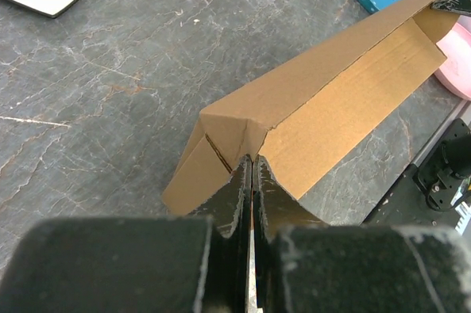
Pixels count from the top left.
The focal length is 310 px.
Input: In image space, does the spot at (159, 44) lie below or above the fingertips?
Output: above
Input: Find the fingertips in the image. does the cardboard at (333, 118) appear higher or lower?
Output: higher
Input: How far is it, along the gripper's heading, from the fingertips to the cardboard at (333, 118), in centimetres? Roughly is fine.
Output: 6 cm
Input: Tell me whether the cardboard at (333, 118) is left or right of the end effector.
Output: right
